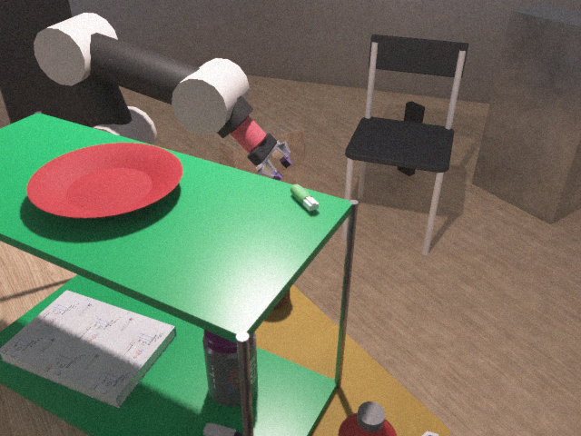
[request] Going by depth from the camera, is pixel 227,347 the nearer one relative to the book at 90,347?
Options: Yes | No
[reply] Yes
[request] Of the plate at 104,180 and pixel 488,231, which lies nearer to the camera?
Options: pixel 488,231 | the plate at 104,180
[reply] the plate at 104,180
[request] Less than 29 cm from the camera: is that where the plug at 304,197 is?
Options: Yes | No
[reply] No
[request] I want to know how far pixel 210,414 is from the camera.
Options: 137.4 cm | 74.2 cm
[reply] 74.2 cm
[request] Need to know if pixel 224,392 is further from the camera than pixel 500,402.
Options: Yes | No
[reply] No
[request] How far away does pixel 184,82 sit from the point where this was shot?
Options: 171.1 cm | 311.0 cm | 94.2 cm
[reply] 94.2 cm
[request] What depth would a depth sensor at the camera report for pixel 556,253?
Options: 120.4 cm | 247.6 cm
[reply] 247.6 cm
